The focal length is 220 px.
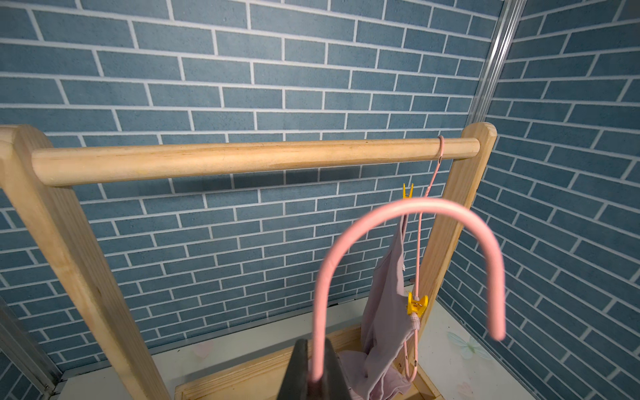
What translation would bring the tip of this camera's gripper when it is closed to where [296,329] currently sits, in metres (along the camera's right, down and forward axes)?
(-0.050, 0.281, 0.596)

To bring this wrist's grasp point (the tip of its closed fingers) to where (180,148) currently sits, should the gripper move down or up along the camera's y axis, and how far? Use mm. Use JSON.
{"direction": "up", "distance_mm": 107}

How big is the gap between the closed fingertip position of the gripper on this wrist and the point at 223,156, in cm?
18.0

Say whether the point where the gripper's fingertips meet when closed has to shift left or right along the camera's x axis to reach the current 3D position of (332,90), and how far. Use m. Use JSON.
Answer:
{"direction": "right", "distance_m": 0.044}

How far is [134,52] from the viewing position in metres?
0.370

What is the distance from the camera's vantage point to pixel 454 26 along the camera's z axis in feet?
1.719

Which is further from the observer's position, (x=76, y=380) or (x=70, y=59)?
(x=76, y=380)

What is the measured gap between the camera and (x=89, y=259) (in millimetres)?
220

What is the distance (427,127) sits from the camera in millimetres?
622

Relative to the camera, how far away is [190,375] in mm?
564

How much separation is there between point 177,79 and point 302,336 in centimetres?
66.5

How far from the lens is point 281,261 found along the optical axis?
0.662 meters

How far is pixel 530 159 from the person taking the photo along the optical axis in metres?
0.563

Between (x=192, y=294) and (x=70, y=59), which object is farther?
(x=192, y=294)

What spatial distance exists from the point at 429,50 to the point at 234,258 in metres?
0.684

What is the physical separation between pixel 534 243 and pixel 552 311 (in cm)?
15.8

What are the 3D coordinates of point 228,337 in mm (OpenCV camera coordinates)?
(-246, 337, 654)

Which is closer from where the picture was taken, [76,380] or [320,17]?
[320,17]

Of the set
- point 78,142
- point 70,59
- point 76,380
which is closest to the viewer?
point 70,59

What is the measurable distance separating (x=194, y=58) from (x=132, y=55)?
0.093m

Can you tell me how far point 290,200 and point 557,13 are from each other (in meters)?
0.709

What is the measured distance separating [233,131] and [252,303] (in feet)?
1.567

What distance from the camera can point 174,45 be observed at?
1.252ft

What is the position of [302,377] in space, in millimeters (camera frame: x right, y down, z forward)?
(-3, 48, 70)

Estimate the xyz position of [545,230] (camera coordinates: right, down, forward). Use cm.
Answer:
(57.7, 3.6, 55.4)

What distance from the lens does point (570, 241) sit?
1.684ft

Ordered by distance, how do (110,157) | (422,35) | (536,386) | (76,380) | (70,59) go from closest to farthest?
(110,157) < (70,59) < (422,35) < (76,380) < (536,386)
